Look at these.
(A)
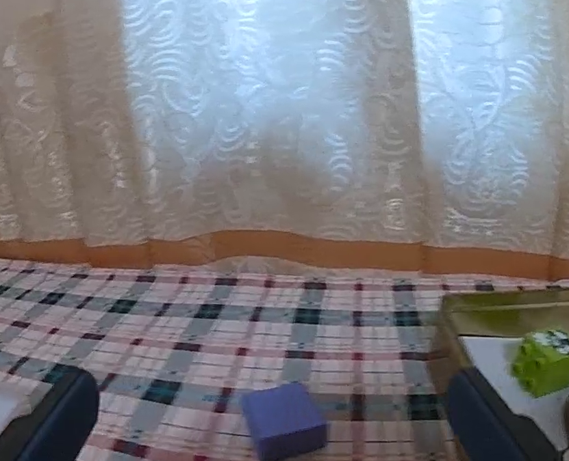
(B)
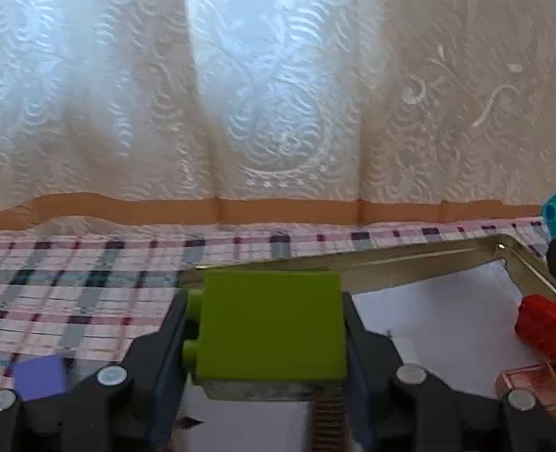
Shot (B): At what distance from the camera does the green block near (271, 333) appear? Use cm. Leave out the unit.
9.4
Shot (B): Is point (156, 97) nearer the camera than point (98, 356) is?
nope
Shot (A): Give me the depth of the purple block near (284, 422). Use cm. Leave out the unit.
20.4
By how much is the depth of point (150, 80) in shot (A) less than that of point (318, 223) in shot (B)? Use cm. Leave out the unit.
5.6
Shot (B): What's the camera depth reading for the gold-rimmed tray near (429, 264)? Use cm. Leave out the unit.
30.7
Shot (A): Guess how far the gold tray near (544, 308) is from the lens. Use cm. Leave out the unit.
27.0
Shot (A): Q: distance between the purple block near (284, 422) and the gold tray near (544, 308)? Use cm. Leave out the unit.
21.3
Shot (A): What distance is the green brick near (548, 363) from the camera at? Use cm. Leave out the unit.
20.8
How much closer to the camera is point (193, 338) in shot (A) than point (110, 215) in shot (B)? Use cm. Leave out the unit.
7.4
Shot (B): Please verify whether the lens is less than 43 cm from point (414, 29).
yep
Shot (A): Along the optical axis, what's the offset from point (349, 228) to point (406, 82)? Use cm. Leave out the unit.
-6.5
